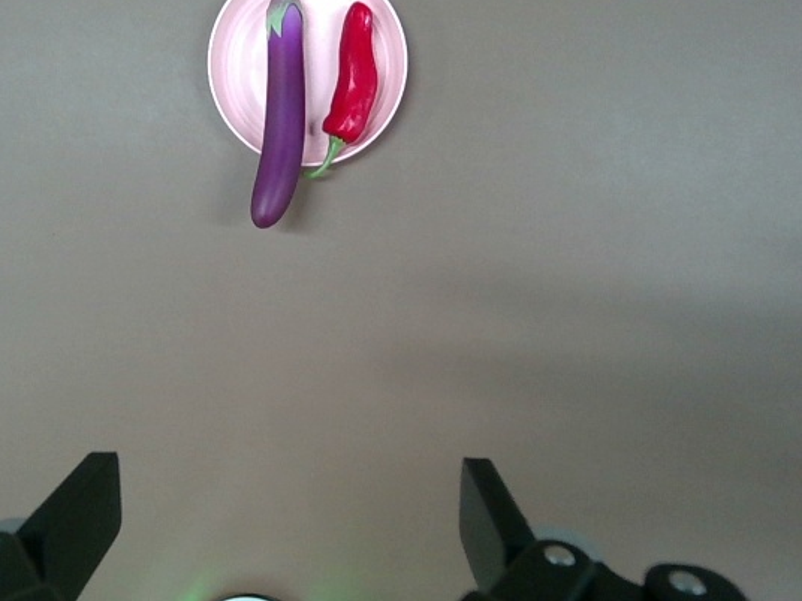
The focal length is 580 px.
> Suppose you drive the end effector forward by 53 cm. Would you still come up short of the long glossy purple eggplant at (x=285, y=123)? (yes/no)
no
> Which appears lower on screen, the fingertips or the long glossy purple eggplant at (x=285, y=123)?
the fingertips
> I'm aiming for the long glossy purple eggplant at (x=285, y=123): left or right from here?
left
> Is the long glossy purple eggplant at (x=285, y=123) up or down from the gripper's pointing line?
up
